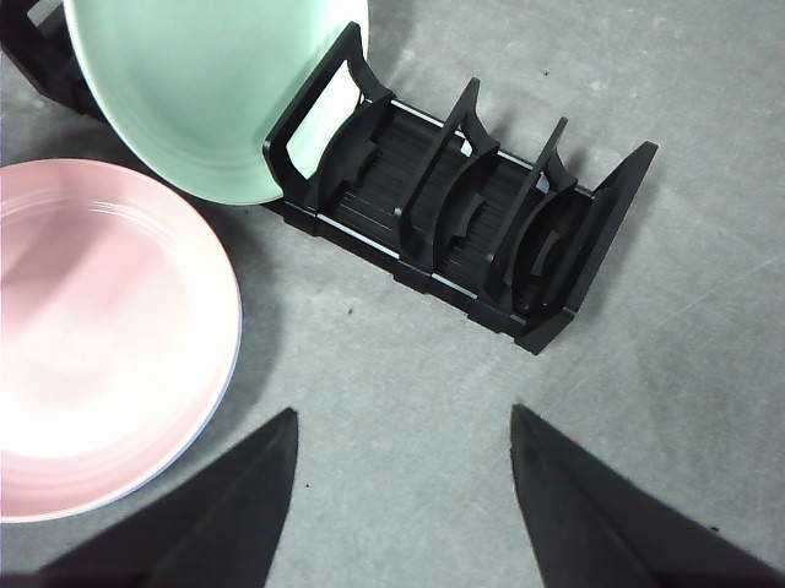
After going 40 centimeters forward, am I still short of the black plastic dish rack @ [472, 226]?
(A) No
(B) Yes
(A) No
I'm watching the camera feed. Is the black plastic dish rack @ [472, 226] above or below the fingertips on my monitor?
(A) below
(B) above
(B) above
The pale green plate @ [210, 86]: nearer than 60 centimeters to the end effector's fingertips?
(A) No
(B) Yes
(B) Yes
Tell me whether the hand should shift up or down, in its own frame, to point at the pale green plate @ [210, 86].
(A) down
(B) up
(B) up
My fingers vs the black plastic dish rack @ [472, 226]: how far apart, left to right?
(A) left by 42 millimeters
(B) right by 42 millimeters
(B) right by 42 millimeters
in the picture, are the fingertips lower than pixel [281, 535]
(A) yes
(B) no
(B) no
